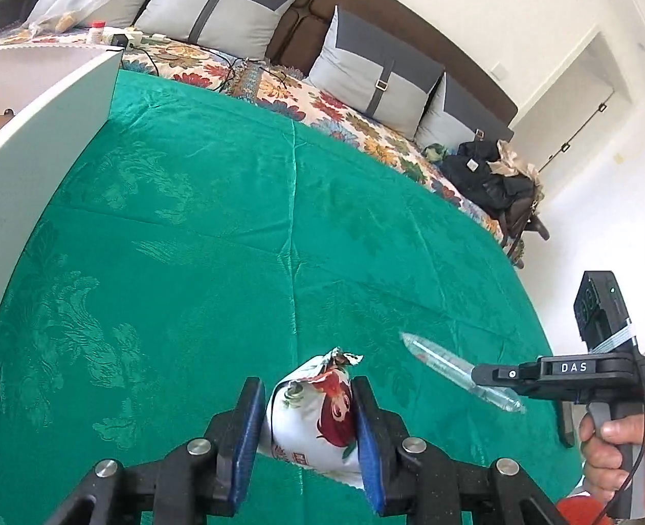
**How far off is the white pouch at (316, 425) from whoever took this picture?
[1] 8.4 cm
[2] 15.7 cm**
[1] 8.4 cm

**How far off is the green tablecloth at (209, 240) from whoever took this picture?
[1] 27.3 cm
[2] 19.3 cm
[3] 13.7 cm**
[1] 27.3 cm

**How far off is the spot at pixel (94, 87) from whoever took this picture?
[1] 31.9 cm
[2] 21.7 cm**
[2] 21.7 cm

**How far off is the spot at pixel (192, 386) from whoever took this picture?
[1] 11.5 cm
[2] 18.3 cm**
[2] 18.3 cm

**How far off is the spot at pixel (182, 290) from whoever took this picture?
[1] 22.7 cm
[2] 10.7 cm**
[1] 22.7 cm

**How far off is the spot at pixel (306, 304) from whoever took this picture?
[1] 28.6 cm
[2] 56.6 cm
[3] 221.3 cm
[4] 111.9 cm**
[1] 28.6 cm

